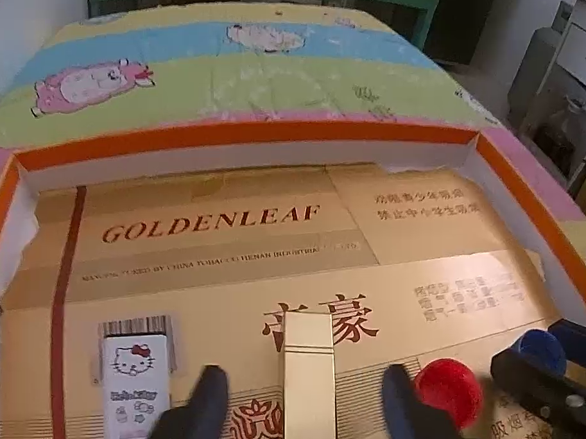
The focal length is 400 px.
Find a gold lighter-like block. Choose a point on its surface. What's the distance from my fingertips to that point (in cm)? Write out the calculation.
Where the fingertips would meet: pixel (306, 374), depth ≈ 13.1 cm
Gold lighter-like block: pixel (309, 396), depth ≈ 12.7 cm
Ahead = object depth - fingertip depth = 12.7 - 13.1 = -0.4 cm
Right of the fingertips ≈ 0.1 cm
Down from the fingertips ≈ 0.7 cm
Straight-line distance = sqrt(ahead^2 + right^2 + down^2) = sqrt((-0.4)^2 + 0.1^2 + 0.7^2) = 0.8 cm
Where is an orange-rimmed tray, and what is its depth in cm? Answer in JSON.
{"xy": [248, 131], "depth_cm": 20.7}
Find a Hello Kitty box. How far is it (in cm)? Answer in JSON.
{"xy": [136, 389], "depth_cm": 12.3}
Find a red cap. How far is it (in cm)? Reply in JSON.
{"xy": [447, 393], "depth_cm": 15.0}
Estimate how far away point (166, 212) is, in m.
0.194
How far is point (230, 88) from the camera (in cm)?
29.5
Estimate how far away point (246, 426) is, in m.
0.135
